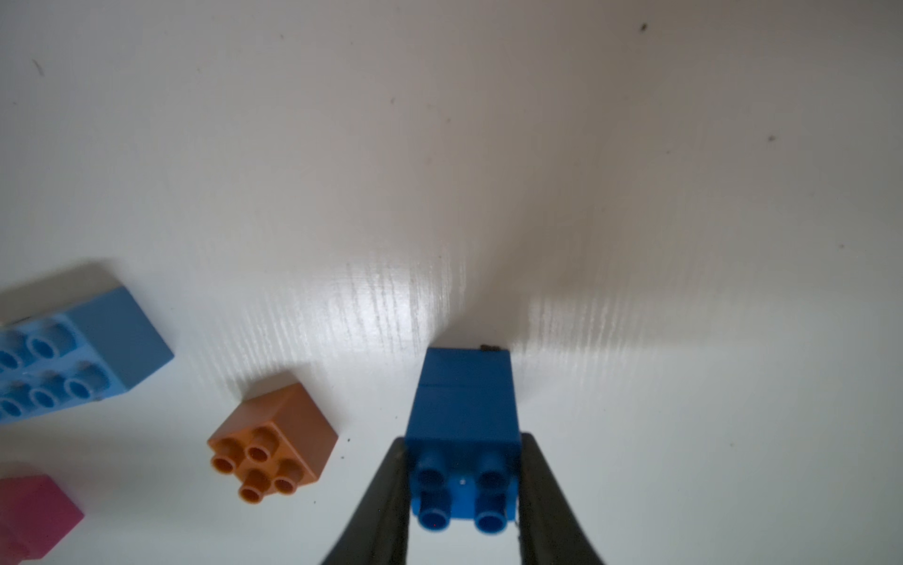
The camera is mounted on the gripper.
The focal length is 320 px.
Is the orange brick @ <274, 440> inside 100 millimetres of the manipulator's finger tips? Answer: yes
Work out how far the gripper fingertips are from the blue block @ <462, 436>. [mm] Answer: roughly 19 millimetres
